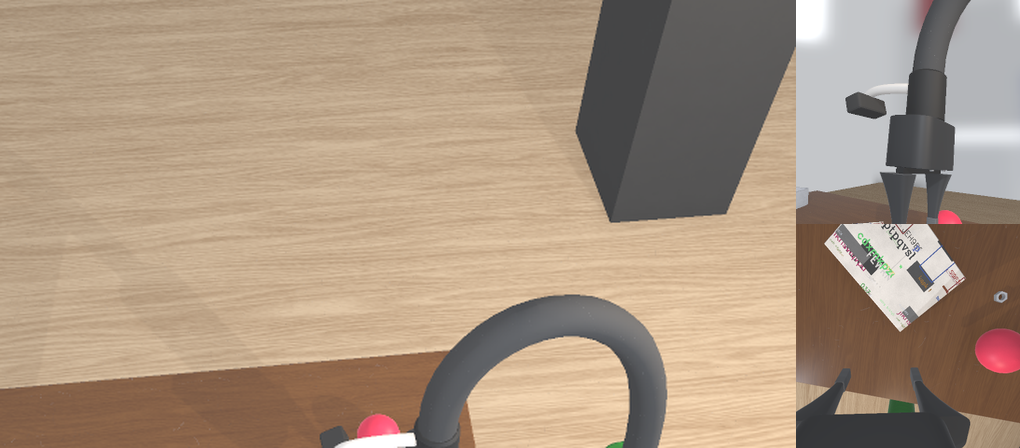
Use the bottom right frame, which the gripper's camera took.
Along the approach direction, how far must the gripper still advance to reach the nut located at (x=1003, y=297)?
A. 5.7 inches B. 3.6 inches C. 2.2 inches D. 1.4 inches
D
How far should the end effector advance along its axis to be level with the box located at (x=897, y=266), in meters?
0.014 meters
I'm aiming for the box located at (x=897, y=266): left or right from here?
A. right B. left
A
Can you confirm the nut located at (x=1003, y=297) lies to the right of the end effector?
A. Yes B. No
A
